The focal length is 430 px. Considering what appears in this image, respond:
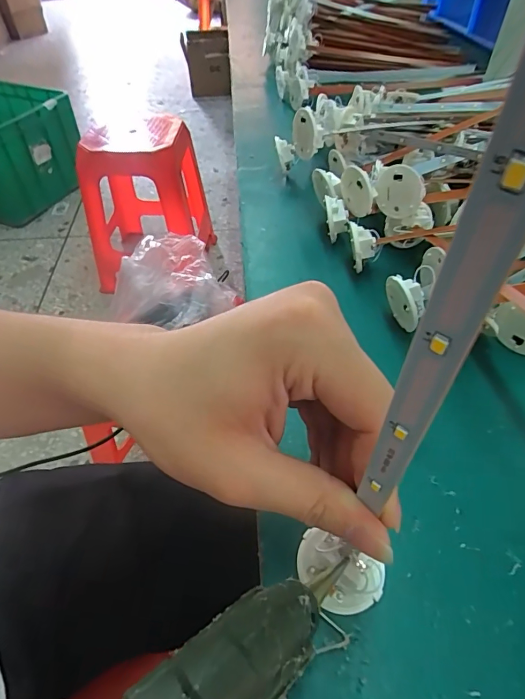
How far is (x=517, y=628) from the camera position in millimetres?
180

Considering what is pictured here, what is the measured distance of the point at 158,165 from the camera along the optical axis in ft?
3.91

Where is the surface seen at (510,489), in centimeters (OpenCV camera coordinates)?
(12.8, 7.3, 22.0)

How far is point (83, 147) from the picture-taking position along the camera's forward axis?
1.22m

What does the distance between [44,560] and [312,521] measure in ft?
0.85

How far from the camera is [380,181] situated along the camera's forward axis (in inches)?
13.05

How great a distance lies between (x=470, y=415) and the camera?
24.7 centimetres

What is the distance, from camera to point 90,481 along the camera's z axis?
0.37 metres

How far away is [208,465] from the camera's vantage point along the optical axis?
0.14 meters

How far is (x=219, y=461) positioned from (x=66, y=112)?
225.4 cm

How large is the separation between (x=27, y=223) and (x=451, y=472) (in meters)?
2.02

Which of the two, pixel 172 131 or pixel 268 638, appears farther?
pixel 172 131

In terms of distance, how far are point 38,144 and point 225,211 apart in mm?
835

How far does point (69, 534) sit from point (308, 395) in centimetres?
28.0

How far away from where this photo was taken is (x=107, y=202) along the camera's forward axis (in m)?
1.39

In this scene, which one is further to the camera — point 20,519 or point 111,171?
point 111,171

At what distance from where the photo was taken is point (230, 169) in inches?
83.49

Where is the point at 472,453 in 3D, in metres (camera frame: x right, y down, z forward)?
(0.115, 0.057, 0.234)

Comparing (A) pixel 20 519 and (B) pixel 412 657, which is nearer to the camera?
(B) pixel 412 657

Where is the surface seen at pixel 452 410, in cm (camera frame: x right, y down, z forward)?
(11.1, 3.6, 24.9)

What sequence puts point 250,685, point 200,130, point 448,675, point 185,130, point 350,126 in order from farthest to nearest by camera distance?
1. point 200,130
2. point 185,130
3. point 350,126
4. point 448,675
5. point 250,685

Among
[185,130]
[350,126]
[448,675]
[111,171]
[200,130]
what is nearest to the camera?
[448,675]

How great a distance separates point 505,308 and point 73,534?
0.34 m
